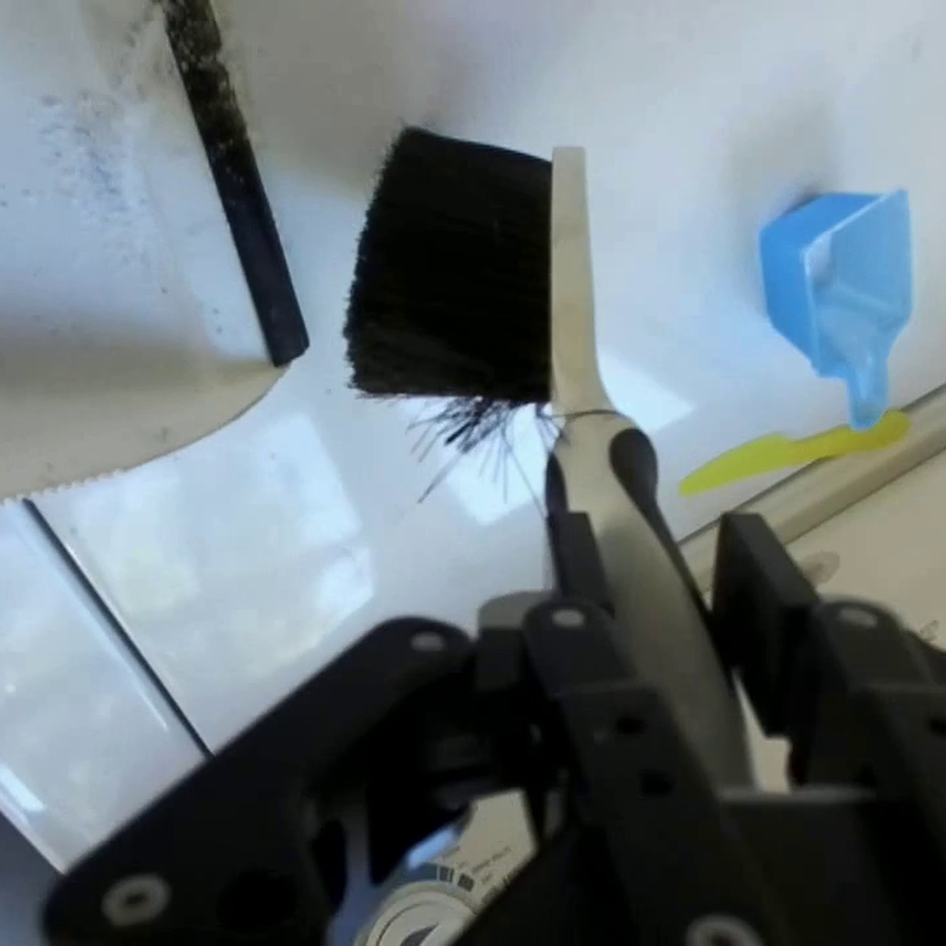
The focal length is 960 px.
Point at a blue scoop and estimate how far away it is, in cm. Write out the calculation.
Location: (838, 245)
Opposite edges: (768, 314), (910, 308)
Span in pixels = sqrt((910 - 768)**2 + (314 - 308)**2) = 142 px
True span ~ 7.0 cm
Distance from the camera = focal length * true span / span in pixels = 960 * 7.0 / 142 = 47.3 cm
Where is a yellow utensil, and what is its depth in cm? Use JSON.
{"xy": [767, 455], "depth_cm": 55.4}
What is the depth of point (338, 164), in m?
0.361
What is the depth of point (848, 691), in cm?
10.8
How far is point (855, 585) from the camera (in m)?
0.561
